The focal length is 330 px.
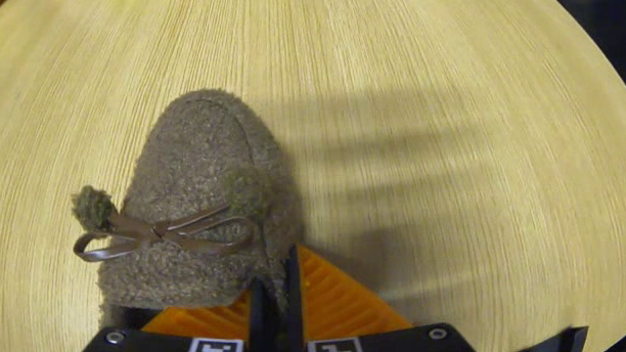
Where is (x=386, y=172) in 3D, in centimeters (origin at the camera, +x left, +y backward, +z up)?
(-4.5, -20.5, 0.1)

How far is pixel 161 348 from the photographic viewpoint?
7.1 centimetres

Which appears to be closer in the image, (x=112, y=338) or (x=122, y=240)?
(x=112, y=338)

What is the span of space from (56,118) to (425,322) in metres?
0.329

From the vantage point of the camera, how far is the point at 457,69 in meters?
0.235

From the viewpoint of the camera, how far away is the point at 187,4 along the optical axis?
0.919 ft

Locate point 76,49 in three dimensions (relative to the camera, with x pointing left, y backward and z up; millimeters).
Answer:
(248, -264, 142)

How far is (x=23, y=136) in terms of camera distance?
0.223m

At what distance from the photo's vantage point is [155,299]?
0.104 meters

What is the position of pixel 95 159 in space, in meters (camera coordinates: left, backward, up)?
(0.161, -0.214, 0.008)

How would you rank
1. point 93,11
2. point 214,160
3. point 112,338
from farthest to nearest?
point 93,11 → point 214,160 → point 112,338

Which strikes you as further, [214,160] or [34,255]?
[34,255]

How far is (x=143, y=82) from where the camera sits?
0.241 metres

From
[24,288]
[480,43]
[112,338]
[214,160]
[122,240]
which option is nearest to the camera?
[112,338]

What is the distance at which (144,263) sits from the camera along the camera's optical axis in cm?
11.2

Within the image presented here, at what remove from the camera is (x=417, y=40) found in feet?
0.815

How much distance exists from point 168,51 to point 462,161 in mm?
256

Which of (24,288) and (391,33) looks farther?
(391,33)

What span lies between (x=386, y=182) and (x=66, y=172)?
0.231 metres

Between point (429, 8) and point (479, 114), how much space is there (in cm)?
13.5

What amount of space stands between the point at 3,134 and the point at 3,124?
17 mm

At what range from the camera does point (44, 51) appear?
10.57 inches

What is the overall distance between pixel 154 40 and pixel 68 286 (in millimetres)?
252
